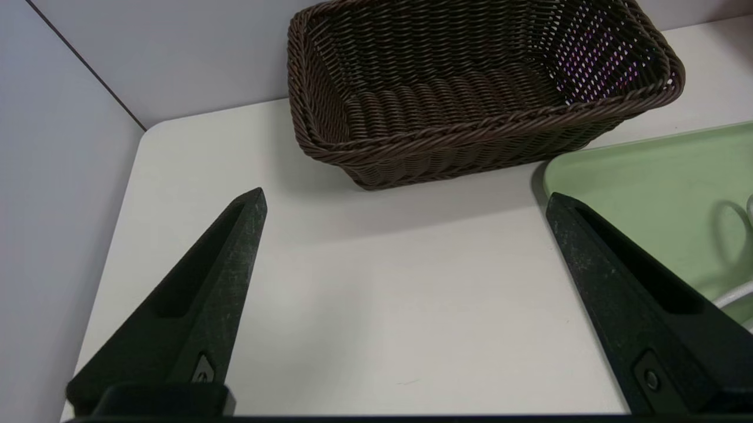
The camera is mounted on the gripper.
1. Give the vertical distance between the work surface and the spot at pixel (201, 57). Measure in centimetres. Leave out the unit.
7.3
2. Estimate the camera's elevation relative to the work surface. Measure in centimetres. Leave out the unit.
30.4
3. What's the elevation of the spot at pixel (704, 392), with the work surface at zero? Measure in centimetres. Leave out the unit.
22.8
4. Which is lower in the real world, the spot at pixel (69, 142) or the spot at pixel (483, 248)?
spot at pixel (483, 248)
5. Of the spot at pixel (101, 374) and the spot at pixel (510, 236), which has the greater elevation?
spot at pixel (101, 374)
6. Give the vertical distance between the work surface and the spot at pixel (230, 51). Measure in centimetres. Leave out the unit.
7.3
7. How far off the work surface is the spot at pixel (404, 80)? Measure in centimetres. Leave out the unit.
1.6
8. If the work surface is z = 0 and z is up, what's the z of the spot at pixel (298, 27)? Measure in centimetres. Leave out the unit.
10.9
